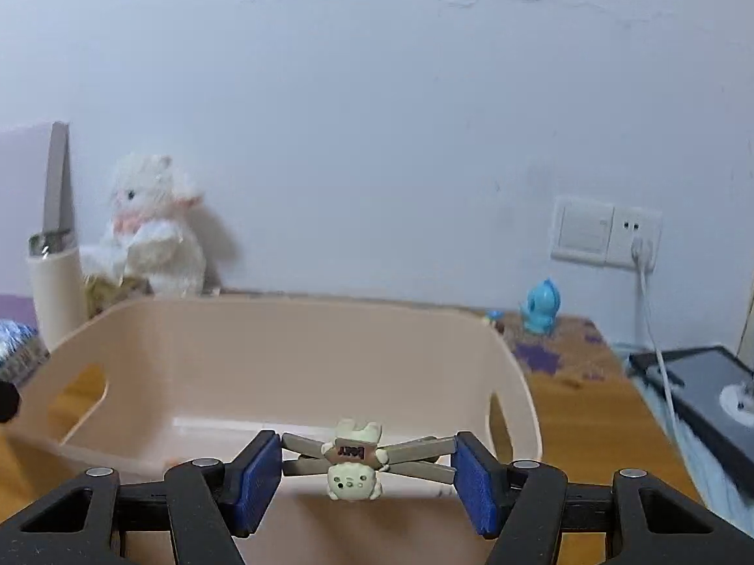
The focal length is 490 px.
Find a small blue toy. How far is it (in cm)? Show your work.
Pixel: (542, 304)
Edge pixels: (532, 332), (548, 278)
Size in pixels = sqrt((548 - 532)^2 + (332 - 278)^2) = 56 px
True size: about 7.5 cm
Distance from the camera = focal length * true size / size in pixels = 490 * 7.5 / 56 = 65.6 cm
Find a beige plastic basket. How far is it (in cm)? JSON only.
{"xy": [198, 374], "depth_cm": 38.7}
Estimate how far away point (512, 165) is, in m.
0.616
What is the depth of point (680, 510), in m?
0.071
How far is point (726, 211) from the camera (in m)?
0.591
